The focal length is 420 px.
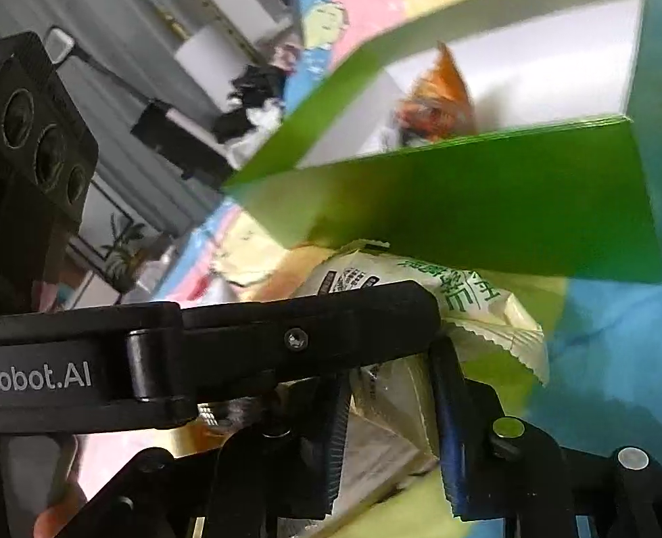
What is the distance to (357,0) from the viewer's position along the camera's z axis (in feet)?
1.603

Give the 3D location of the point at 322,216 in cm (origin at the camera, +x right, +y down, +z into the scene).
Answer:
(-0.5, -2.8, 22.9)

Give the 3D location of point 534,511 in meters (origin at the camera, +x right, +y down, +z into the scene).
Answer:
(0.031, 0.040, 0.053)

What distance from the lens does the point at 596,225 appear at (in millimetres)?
112

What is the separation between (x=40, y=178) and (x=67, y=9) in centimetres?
182.1

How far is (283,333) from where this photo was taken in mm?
78

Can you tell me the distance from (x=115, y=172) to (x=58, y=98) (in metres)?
2.315

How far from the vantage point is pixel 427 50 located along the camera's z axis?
31.3 centimetres

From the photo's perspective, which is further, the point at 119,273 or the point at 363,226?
the point at 119,273

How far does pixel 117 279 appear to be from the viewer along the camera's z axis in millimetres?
2087

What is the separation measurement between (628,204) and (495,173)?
1.70 inches

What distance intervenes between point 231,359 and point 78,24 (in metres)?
1.892

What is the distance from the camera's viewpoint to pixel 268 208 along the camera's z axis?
26.6cm

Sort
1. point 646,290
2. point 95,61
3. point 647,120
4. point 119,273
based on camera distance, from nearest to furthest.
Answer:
1. point 647,120
2. point 646,290
3. point 95,61
4. point 119,273

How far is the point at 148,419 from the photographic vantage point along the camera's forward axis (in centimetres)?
5.3

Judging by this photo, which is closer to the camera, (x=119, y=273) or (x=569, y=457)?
(x=569, y=457)

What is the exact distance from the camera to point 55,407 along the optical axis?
0.049 metres

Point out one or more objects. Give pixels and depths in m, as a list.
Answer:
- box (493, 198): 0.132 m
